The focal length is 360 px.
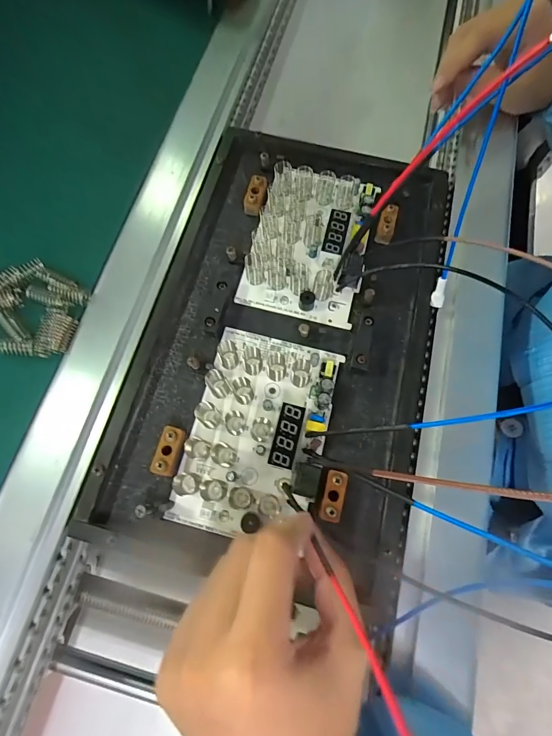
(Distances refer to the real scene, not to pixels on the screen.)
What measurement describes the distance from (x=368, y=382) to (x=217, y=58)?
41.2cm

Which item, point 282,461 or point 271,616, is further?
point 282,461

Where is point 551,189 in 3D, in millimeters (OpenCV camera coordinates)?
(865, -562, 1132)

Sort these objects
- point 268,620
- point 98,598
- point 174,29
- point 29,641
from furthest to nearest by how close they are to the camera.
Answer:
point 174,29
point 98,598
point 29,641
point 268,620

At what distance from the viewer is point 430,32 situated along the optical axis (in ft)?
2.086

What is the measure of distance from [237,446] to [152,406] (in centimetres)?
6.6

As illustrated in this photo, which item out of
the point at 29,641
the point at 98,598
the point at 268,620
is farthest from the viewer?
the point at 98,598

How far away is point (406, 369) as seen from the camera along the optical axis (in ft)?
0.849

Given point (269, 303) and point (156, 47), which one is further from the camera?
point (156, 47)

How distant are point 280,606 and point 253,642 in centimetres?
1.5

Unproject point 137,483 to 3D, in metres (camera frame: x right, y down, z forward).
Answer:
(-0.091, 0.076, 0.237)

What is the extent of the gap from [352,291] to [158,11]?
374 mm

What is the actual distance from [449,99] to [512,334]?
0.649 ft

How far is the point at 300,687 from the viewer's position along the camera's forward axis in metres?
0.130

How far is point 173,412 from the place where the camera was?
0.250 meters

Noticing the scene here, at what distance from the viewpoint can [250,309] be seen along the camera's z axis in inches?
10.86

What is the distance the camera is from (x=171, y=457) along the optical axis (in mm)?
230

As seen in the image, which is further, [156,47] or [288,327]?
[156,47]

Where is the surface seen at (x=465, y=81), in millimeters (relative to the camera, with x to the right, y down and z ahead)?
(149, -226, 283)

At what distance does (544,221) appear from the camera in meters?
1.225

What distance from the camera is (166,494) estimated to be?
0.767 ft

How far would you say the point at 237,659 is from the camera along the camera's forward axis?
0.411 ft

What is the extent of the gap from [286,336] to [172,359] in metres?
0.085
